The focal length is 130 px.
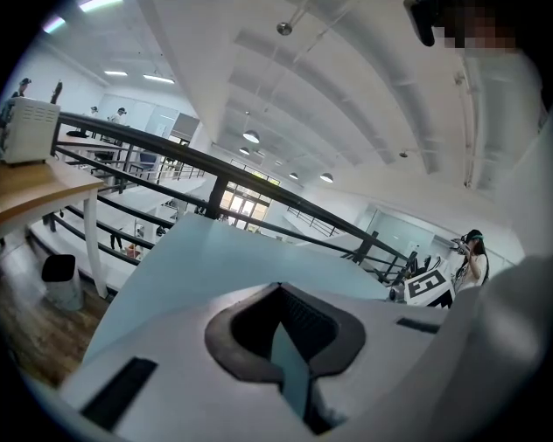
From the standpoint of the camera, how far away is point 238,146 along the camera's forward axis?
574.3cm

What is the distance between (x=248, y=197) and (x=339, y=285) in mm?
6522

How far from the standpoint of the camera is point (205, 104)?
2560 millimetres

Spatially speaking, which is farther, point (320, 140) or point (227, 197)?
point (227, 197)

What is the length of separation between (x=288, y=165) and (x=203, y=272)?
271.02 inches

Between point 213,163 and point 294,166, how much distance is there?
645.6 centimetres

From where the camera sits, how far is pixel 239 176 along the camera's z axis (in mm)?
619

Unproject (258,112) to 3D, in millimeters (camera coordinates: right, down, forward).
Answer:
(-610, -3669, 3665)

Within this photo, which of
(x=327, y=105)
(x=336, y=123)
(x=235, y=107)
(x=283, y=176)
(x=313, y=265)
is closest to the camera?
(x=313, y=265)

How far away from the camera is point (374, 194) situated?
13.003 feet

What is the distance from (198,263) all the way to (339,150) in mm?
5358

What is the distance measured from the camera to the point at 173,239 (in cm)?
30.9

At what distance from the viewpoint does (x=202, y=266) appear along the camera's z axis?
28.1cm

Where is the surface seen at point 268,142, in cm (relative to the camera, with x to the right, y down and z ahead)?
(-37.2, -347.2, 532.5)

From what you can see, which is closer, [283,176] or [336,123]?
[336,123]

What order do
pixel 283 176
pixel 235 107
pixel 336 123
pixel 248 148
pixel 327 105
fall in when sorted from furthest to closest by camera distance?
1. pixel 283 176
2. pixel 248 148
3. pixel 235 107
4. pixel 336 123
5. pixel 327 105

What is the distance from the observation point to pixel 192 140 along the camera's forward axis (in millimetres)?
3616

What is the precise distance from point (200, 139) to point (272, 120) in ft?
8.942

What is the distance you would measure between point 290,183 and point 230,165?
657.4 centimetres

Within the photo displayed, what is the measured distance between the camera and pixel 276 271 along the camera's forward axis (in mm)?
414

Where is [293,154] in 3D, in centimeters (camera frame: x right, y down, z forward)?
(77.6, -305.8, 560.3)

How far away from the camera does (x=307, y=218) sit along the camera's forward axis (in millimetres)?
6172
